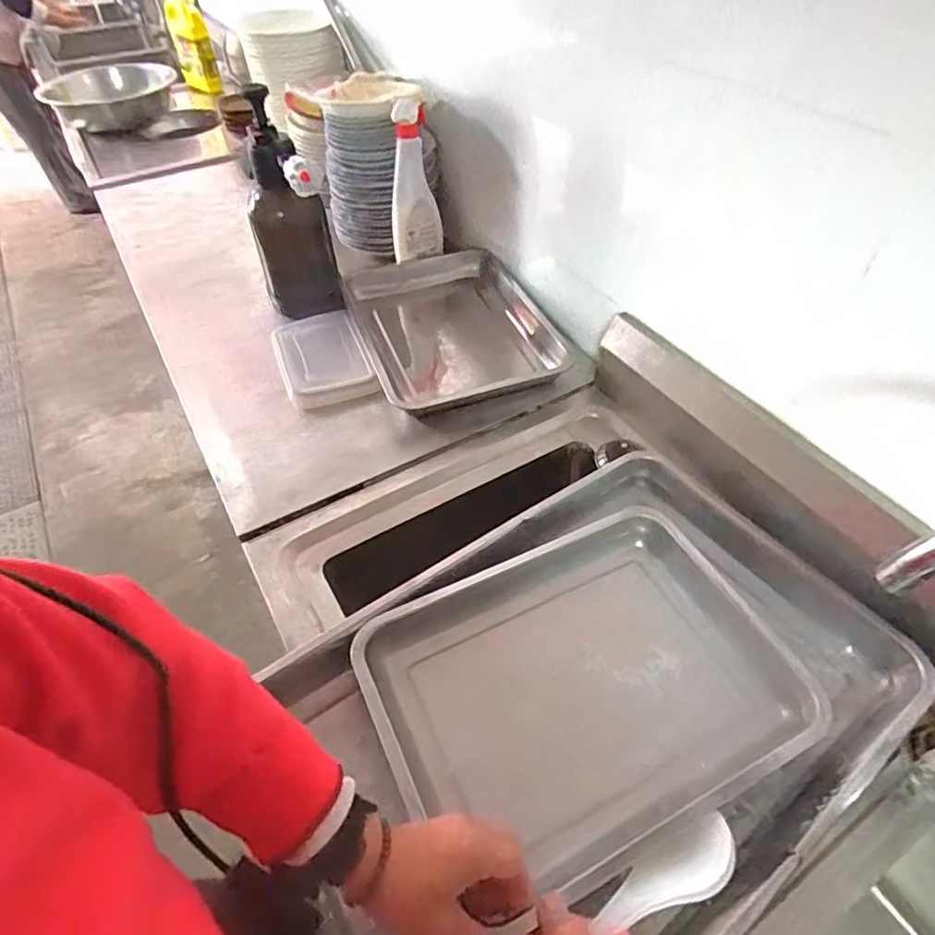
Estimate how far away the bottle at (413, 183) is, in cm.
101.7
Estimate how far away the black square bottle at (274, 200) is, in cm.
96.7
